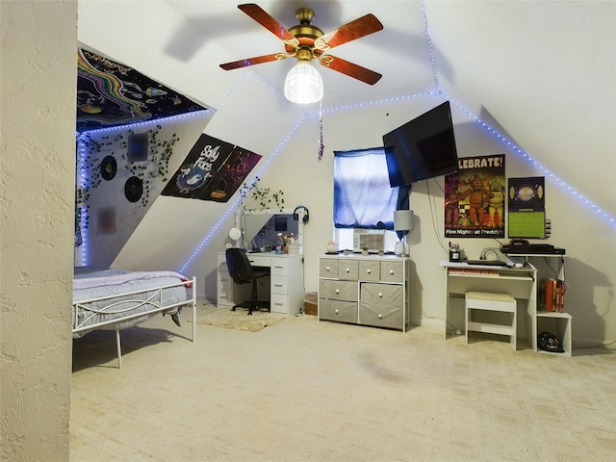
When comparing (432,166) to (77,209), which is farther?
(77,209)

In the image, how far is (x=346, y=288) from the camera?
4180mm

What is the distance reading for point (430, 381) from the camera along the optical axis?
2.63m

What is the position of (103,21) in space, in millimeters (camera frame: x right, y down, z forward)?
(-1379, -1412, 2344)

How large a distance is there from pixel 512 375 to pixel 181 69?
3729mm

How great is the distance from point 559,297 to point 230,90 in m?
3.82

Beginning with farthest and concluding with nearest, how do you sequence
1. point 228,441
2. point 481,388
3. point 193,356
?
point 193,356, point 481,388, point 228,441

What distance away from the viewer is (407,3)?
7.86 feet

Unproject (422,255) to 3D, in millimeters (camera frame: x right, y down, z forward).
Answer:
(1383, 298, 4215)

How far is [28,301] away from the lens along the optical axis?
71 centimetres

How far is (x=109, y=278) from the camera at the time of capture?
9.78 ft

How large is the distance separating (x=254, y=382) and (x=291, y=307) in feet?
6.61

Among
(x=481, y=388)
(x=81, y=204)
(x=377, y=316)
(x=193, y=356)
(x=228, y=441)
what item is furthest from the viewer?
(x=81, y=204)

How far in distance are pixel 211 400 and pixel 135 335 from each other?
6.15 ft

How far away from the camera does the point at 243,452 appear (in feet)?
5.85

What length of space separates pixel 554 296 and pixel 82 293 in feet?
13.4

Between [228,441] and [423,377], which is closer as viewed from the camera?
[228,441]

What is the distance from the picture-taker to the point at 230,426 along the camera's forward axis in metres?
2.01

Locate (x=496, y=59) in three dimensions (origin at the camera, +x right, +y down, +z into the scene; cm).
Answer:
(129, -118, 239)

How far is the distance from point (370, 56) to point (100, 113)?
2955 mm

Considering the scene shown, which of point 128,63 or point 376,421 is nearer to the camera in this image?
point 376,421

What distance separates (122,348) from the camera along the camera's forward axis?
3297mm

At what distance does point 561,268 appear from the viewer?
3.33m
